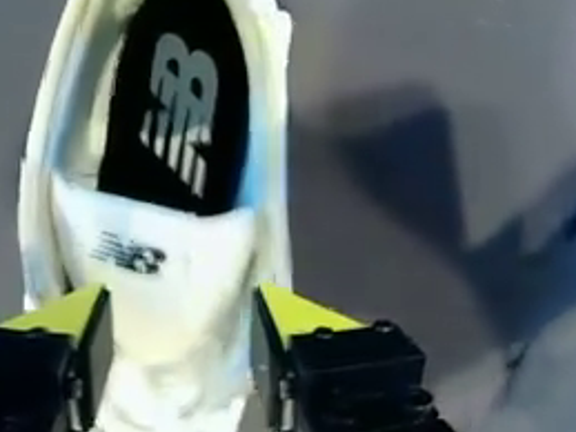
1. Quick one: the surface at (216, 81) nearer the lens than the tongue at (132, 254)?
no
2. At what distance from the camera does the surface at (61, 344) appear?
About 8.8 centimetres from the camera.
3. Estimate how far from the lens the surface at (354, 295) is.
Looks like 24.8 centimetres.
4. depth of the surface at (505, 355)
Close to 28.2 centimetres.
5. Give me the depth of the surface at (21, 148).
Close to 20.0 centimetres.
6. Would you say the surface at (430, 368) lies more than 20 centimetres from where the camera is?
yes
